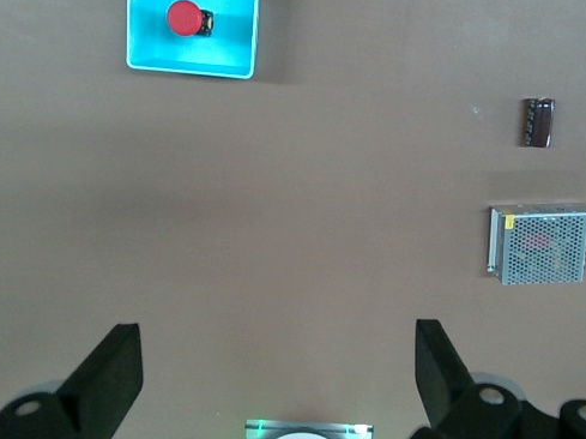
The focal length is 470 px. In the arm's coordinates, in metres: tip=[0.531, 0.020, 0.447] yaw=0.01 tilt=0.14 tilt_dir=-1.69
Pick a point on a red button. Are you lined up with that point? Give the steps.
Red button: pixel (185, 16)
Spot straight below the gripper: (308, 126)
Gap right in the image ~ -0.129 m
Gap up in the image ~ 0.136 m
Image right, in the arm's axes = (cos(yaw), sin(yaw)) = (cos(0.01), sin(0.01)) = (1.000, 0.010)
Image up, in the arm's axes = (-sin(yaw), cos(yaw)) = (-0.010, 1.000)
Move = gap right * image right + gap up * image up = -0.129 * (1.000, 0.010) + 0.136 * (-0.010, 1.000) = (-0.130, 0.135) m
Target = tip + move = (0.531, 0.020) + (-0.130, 0.135) = (0.401, 0.155) m
Distance to move = sqrt((-0.130)**2 + 0.135**2) = 0.187 m
Lined up (within 0.02 m)? 0.187 >= 0.02, so no
